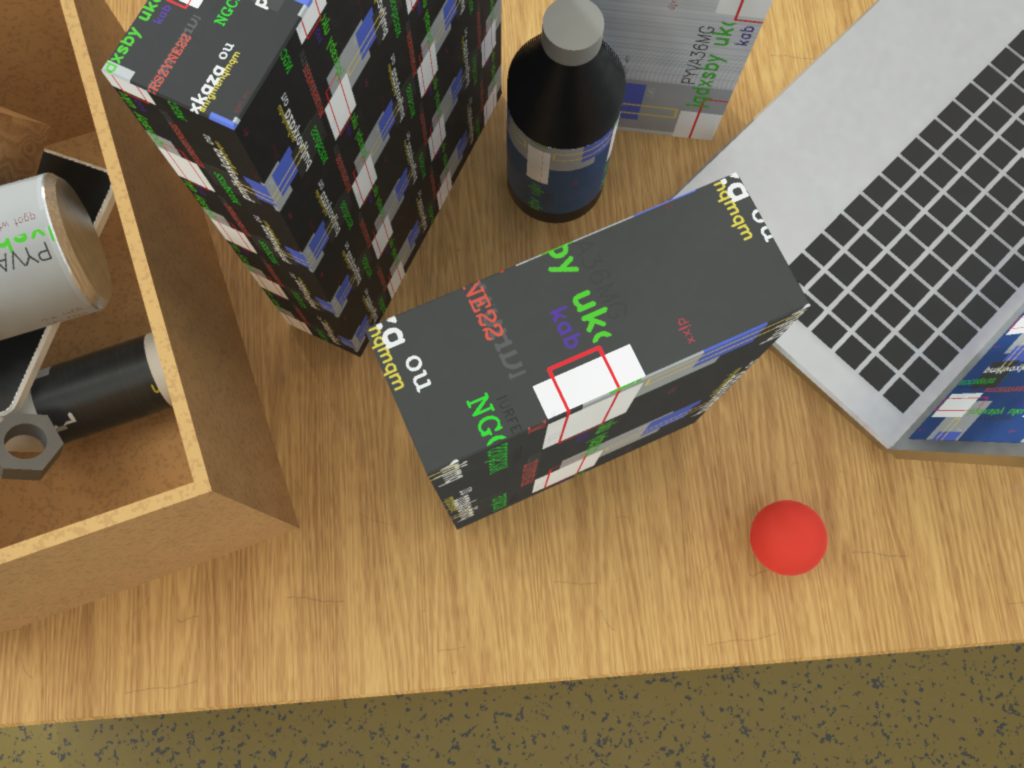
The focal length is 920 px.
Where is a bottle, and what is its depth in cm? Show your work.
Location: (562, 114)
Opposite edges: (507, 110), (619, 112)
Size in the image = √((619 - 507)² + (112 - 110)²) = 112 px
Real size ≈ 6.0 cm
Depth = focal length × real size / size in the image = 920 × 6.0 / 112 = 49.3 cm
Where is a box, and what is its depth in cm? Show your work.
Location: (587, 348)
Opposite edges: (408, 430), (788, 265)
Size in the image = √((788 - 408)² + (430 - 265)²) = 414 px
Real size ≈ 15.8 cm
Depth = focal length × real size / size in the image = 920 × 15.8 / 414 = 35.1 cm
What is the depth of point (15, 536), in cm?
54.4
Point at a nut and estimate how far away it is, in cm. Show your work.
Location: (33, 429)
Opposite edges: (29, 479), (32, 414)
Size in the image = √((32 - 29)² + (479 - 414)²) = 65 px
Real size ≈ 3.5 cm
Depth = focal length × real size / size in the image = 920 × 3.5 / 65 = 49.5 cm
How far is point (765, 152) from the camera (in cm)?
59.9
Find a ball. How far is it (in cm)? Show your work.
Location: (788, 537)
Opposite edges: (750, 538), (827, 538)
Size in the image = 827 - 750 = 77 px
Real size ≈ 4.1 cm
Depth = focal length × real size / size in the image = 920 × 4.1 / 77 = 49.0 cm
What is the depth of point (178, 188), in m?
0.54
